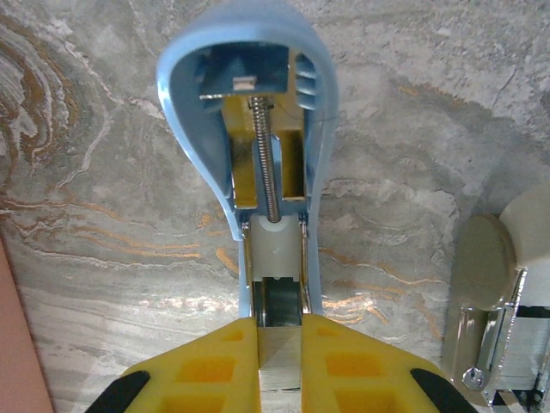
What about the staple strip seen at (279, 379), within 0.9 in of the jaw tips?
Yes.
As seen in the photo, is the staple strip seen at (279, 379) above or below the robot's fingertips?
Below.
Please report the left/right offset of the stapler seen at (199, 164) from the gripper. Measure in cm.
1.5 cm left.
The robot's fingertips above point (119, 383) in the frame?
Yes.
